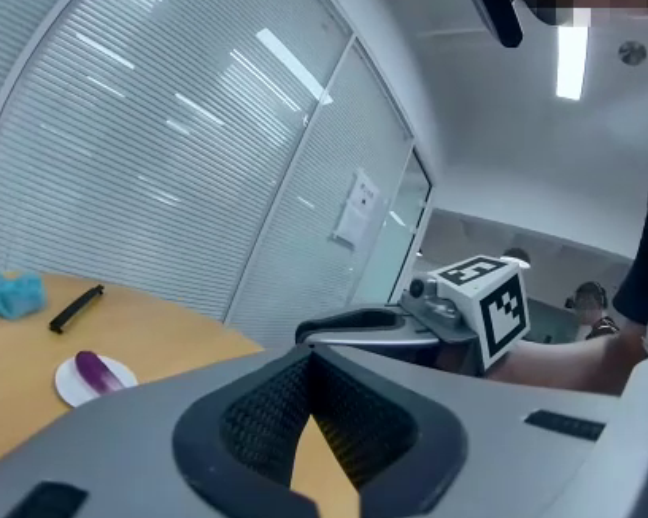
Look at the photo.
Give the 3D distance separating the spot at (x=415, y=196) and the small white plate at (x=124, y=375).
2.70m
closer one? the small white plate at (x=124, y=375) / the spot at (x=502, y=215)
the small white plate at (x=124, y=375)
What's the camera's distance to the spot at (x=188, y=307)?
0.98m
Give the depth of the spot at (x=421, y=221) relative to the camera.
2.78m
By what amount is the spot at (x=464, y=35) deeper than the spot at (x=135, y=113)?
0.86m
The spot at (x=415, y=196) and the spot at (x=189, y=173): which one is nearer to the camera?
the spot at (x=189, y=173)
